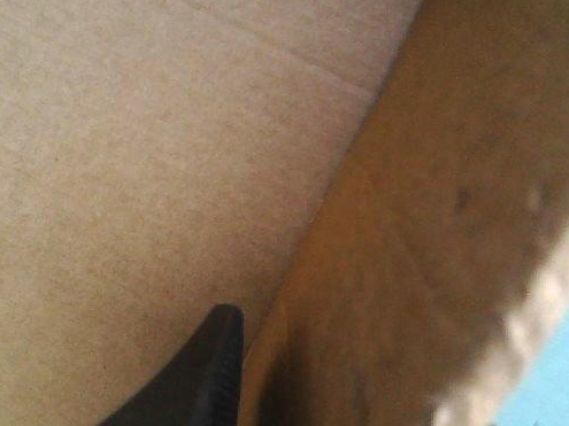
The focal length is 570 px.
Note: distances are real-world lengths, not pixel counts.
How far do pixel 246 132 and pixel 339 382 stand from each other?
0.08 metres

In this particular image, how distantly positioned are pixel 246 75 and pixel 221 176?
0.090ft

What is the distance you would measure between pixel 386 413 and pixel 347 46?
0.338 feet

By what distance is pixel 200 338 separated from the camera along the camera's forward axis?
0.335ft

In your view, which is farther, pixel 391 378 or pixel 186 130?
pixel 186 130

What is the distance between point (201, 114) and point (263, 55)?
0.074ft

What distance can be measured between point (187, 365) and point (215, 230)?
6.4cm

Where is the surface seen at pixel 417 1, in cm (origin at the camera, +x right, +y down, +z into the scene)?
(3.4, -5.4, 14.5)

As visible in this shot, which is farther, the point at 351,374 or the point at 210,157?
the point at 210,157

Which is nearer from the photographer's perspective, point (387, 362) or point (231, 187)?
point (387, 362)

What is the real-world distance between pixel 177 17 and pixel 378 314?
0.332 ft

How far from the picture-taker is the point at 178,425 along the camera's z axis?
0.249ft

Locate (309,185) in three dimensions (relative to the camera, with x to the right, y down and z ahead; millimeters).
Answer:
(7, -7, 150)

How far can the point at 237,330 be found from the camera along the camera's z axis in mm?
109

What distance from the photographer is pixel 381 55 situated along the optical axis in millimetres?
147

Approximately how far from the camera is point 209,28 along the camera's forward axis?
0.483ft

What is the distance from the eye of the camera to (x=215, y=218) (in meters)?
0.15

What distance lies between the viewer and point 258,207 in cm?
15.2

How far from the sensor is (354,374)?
8.0cm

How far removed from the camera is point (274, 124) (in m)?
0.15

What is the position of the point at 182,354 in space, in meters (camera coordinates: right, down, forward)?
(-0.017, 0.024, 0.097)
